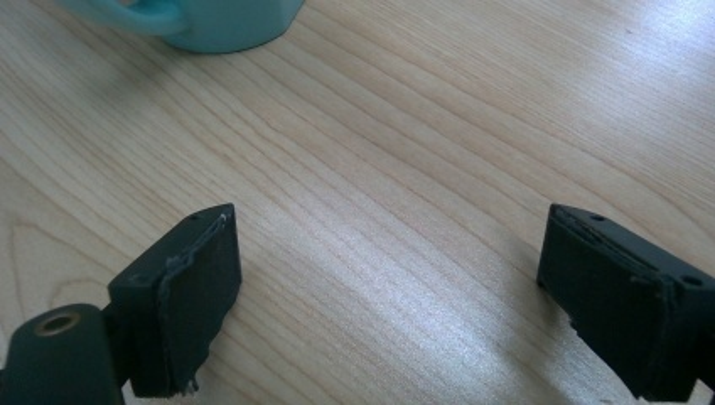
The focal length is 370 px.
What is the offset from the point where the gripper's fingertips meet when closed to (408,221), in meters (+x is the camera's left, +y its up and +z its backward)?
(-0.007, 0.001, 0.003)

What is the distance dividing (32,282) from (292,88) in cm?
9.9

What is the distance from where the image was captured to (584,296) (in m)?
0.072

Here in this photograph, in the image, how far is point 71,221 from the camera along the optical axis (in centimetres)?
11.1

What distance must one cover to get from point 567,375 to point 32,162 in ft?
0.565

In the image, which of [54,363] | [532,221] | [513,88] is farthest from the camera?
[513,88]

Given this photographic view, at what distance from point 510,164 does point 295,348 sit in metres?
0.086

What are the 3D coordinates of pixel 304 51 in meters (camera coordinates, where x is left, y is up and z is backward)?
(0.021, 0.060, -0.145)

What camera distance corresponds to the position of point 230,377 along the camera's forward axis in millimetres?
90

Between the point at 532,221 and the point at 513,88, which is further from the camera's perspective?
the point at 513,88

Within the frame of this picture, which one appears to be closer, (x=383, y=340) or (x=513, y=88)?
(x=383, y=340)

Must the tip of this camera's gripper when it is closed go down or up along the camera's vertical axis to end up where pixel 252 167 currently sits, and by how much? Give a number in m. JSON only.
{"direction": "up", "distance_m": 0.018}

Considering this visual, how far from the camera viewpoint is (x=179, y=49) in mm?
146

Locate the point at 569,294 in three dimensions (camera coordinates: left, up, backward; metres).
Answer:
(-0.044, -0.019, -0.076)

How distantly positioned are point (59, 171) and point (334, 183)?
0.091m

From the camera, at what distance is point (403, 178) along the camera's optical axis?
11.7cm

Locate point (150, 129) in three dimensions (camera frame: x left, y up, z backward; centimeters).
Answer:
(7.2, 2.5, -12.7)

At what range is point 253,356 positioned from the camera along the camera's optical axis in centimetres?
9.3

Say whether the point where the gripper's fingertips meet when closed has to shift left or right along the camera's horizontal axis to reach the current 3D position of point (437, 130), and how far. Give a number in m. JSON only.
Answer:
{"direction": "right", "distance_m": 0.019}

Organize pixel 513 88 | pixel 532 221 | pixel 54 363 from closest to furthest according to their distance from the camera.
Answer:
pixel 54 363 < pixel 532 221 < pixel 513 88

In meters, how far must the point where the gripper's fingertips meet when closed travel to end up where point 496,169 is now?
0.041

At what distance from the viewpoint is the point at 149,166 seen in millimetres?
120

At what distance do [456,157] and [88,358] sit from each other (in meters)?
0.105

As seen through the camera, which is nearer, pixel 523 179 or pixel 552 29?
pixel 523 179

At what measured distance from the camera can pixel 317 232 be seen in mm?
109

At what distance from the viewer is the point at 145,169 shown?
0.119 m

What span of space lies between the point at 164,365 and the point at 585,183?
12.3 centimetres
